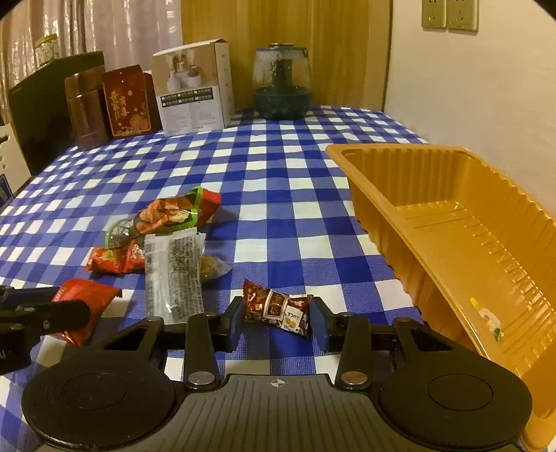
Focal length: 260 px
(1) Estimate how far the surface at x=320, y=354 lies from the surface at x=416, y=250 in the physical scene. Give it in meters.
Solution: 0.083
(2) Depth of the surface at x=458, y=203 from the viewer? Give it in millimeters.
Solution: 268
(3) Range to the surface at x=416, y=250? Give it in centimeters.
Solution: 12.2
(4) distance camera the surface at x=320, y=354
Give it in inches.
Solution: 5.8
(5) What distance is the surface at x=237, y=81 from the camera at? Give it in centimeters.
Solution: 52.5
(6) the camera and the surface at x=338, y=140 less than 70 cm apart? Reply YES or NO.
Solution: YES.
